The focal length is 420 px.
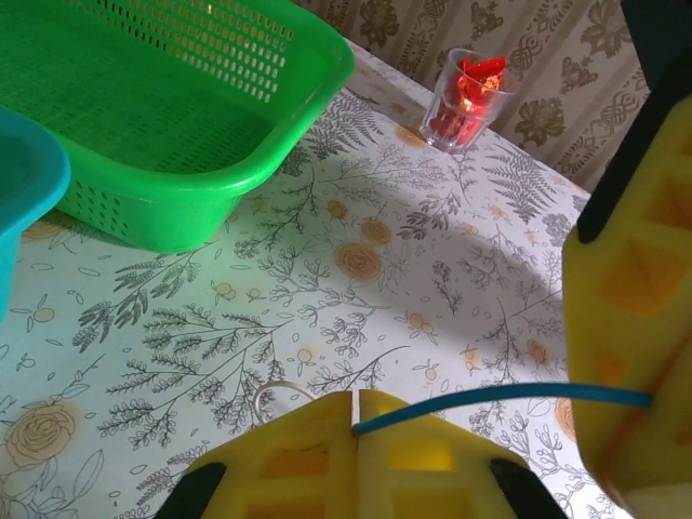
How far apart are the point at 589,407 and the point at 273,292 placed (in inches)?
9.76

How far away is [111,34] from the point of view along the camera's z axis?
0.394m

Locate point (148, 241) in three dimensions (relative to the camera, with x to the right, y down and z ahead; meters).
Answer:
(-0.125, -0.012, 0.260)

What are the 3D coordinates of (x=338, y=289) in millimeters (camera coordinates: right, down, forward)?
(-8, 21, 312)

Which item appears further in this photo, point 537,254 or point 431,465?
point 537,254

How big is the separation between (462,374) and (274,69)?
1.014ft

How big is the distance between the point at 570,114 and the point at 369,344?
476 millimetres

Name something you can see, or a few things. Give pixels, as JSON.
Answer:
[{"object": "thin blue wire", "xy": [507, 394]}]

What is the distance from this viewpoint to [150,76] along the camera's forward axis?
0.385 meters

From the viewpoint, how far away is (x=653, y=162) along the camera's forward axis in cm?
6.5

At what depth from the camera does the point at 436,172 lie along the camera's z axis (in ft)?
1.496

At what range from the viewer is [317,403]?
0.084m

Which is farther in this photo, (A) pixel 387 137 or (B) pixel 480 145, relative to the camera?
(B) pixel 480 145

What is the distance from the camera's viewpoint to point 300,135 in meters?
0.253

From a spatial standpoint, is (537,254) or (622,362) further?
(537,254)

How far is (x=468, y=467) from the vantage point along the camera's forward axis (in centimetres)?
6.1

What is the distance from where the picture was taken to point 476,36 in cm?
57.4

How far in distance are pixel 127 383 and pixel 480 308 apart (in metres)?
0.260
